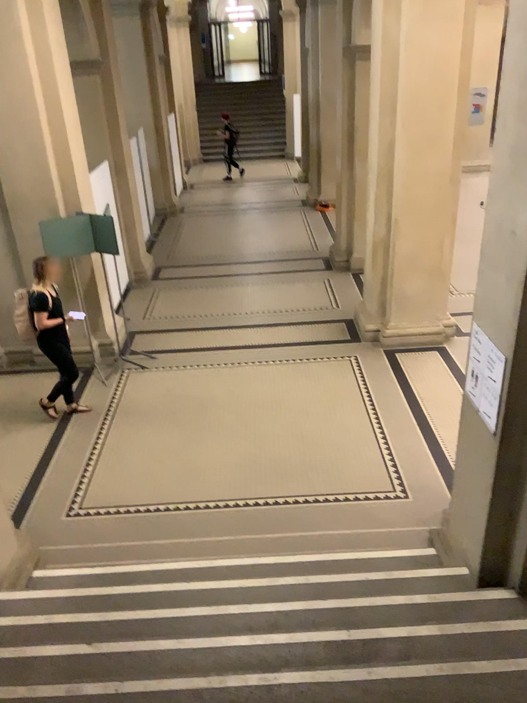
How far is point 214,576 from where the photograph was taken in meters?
3.60

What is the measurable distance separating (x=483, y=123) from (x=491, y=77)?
0.21 m

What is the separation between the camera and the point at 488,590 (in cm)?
325

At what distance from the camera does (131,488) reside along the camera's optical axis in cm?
489

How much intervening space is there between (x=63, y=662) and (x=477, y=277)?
277cm

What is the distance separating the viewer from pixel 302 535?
4230mm

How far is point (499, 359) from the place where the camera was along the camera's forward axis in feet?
9.66

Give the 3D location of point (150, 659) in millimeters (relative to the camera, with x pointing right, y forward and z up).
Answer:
(-518, 2719, -1467)

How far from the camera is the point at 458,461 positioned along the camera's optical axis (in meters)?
3.36

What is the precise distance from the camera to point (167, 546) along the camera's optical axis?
165 inches

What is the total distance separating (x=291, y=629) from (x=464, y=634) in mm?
834

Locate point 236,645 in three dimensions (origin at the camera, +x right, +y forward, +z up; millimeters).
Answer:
(-126, 2789, -1439)

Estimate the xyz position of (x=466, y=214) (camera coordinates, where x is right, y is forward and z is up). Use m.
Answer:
(1.06, 3.03, 0.67)

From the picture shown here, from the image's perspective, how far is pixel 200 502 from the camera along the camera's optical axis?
4.69m

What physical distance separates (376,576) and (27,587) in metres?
2.13

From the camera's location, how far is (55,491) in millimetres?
4879

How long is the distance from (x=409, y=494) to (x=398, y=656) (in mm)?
2040
